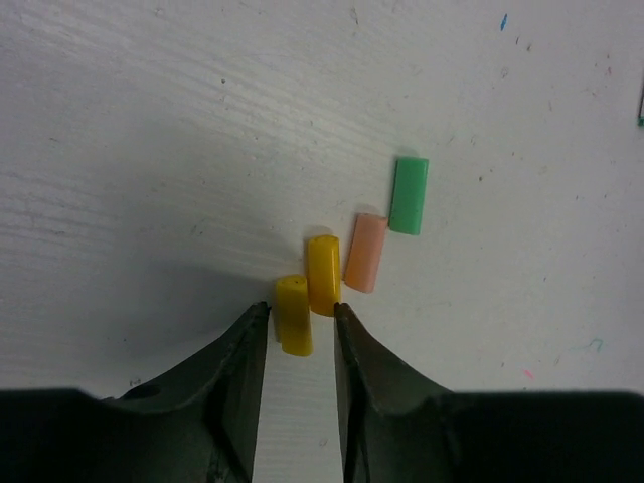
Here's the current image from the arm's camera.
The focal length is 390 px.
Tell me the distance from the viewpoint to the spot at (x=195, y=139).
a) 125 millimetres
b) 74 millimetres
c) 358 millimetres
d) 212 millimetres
a
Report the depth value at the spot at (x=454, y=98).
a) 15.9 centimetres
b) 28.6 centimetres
a
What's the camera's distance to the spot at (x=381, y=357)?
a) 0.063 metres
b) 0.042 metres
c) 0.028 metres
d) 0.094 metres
d
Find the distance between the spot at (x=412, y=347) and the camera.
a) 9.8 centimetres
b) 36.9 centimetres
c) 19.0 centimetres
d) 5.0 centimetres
c
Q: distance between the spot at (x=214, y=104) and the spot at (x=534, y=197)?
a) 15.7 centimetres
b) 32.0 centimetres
a
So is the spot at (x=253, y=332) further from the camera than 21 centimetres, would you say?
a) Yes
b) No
b
